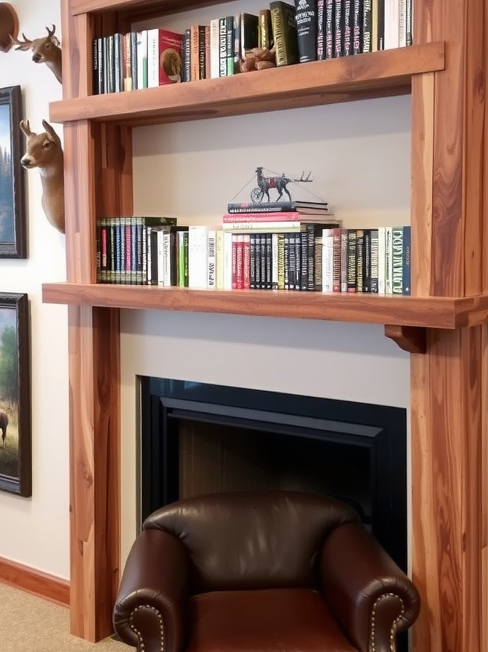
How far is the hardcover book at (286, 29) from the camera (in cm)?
253.1
